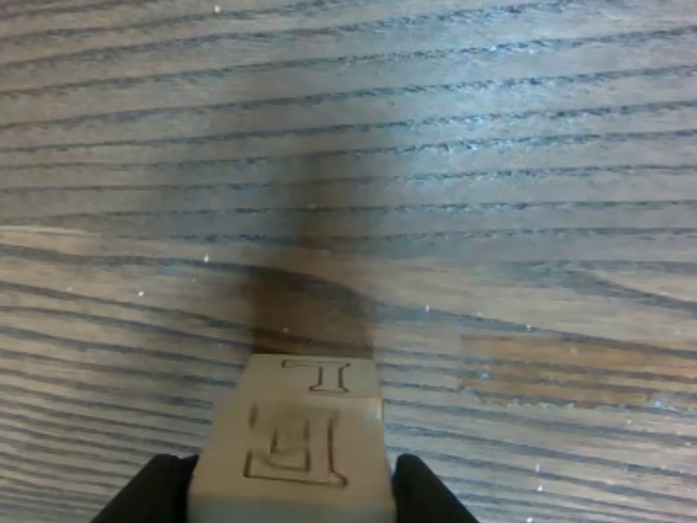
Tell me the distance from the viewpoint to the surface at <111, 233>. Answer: 13.9 centimeters.
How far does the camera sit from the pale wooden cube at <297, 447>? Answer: 9.1 centimeters.
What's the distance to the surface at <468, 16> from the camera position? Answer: 13.5 centimeters.
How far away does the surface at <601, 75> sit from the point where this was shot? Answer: 13.7 centimeters.
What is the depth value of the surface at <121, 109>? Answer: 13.5 centimeters.
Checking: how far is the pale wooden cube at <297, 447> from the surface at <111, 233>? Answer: 7.9 centimeters.
